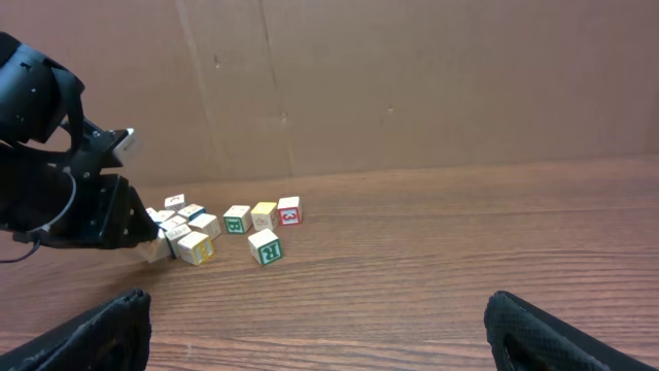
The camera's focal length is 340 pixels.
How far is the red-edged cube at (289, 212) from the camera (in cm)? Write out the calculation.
Actual size ~ 3.9 cm
Endpoints: (289, 197), (289, 224)
Size in the image = 224 - 197 = 27 px
Depth = focal length * actual size / size in the image = 340 * 3.9 / 27 = 49.1 cm
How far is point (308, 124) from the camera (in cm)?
60.6
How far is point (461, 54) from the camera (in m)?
0.525
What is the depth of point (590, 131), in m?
0.547
